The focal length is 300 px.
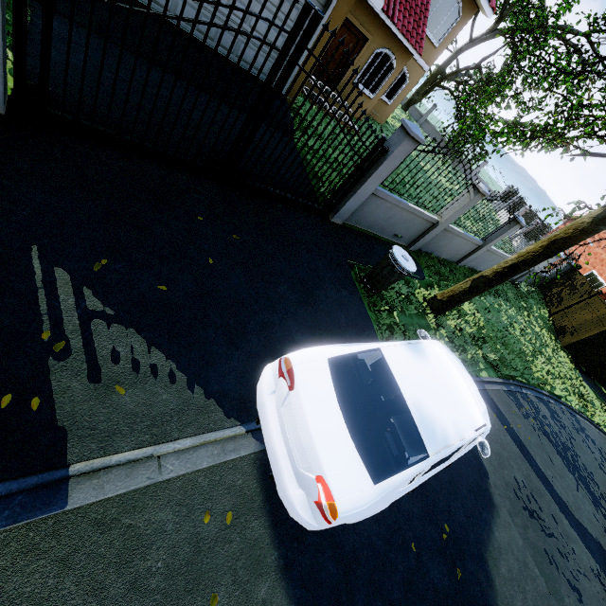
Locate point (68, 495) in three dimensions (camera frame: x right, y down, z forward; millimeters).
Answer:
(-1778, 1462, 2299)

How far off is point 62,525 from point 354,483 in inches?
87.9

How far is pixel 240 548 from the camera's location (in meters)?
2.74

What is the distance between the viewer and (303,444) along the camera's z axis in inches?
107

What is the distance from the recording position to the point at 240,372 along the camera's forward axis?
3684 millimetres

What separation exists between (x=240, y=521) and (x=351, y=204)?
20.4ft

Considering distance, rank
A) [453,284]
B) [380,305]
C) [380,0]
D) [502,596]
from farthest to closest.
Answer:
[453,284], [380,0], [380,305], [502,596]

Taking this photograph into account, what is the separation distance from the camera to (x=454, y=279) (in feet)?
34.6

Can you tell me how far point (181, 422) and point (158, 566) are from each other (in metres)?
1.09

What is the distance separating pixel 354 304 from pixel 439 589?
4.20m

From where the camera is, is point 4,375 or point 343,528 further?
point 343,528

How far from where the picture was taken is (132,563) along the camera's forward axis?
2.29 metres

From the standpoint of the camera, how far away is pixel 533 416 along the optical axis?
8562mm

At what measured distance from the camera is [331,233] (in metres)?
6.92

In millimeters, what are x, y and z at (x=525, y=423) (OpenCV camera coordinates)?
(5814, 3161, 7934)

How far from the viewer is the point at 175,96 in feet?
19.2

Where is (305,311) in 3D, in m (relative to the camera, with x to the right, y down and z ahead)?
(0.04, 0.15, 4.94)

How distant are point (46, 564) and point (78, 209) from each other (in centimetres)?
327

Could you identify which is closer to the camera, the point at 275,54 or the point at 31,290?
the point at 31,290

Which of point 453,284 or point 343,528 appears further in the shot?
point 453,284

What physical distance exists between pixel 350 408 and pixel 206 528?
5.47 feet

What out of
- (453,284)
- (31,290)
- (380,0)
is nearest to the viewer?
(31,290)

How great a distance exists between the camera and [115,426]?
268 cm
